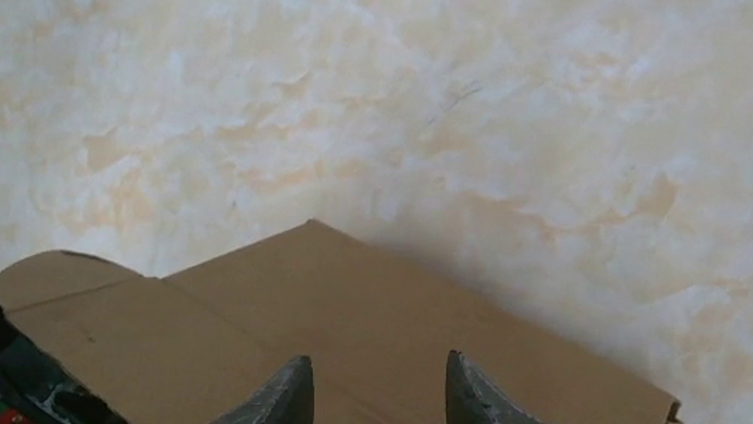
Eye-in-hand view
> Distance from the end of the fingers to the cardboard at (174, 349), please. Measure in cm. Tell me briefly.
That's about 7.1 cm.
